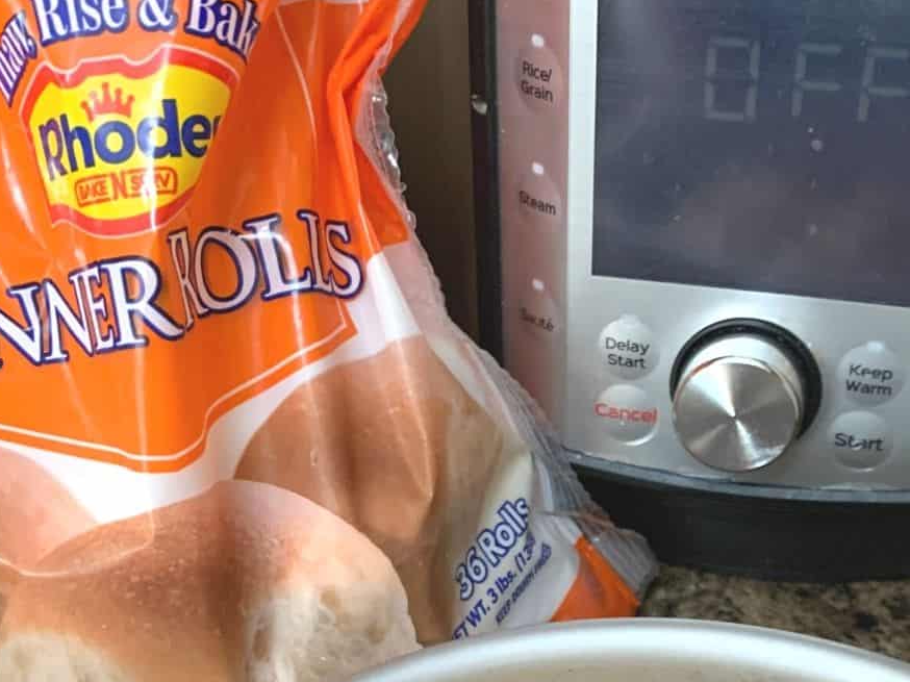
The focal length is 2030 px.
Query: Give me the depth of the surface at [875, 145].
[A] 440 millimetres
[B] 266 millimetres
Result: [A]
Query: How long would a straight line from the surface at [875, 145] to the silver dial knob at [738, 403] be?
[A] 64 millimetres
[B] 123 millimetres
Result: [A]
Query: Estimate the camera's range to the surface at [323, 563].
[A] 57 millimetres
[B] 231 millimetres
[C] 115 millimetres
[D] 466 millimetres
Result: [D]
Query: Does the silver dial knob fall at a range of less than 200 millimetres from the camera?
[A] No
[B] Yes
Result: [A]
